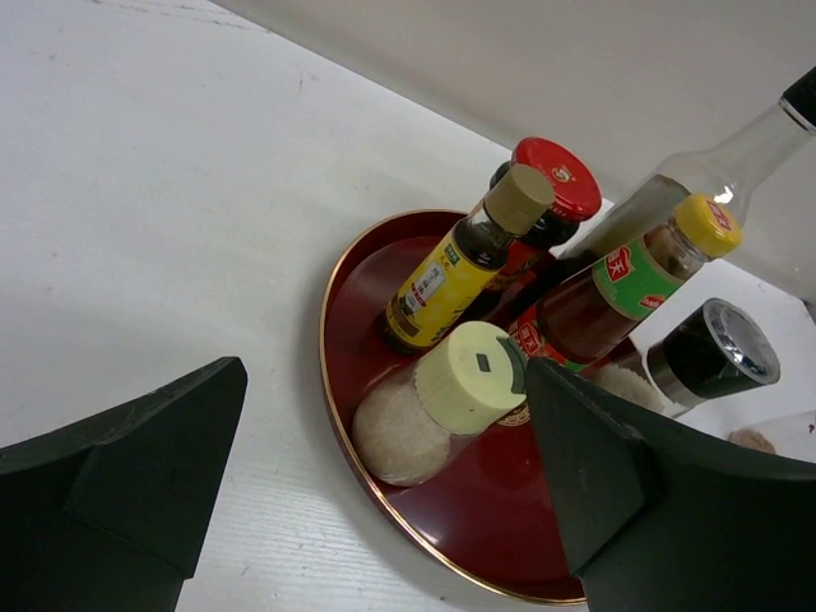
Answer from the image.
Aligning the TCP with the tray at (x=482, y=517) requires a shift to the right.
The red-capped jar has a depth from the camera of 299 millimeters.
The left-right offset of the red-capped jar with respect to the end effector is 112 millimeters right.
Projected onto the approach axis, the distance from the fingertips to the tray comes to 17 millimeters.
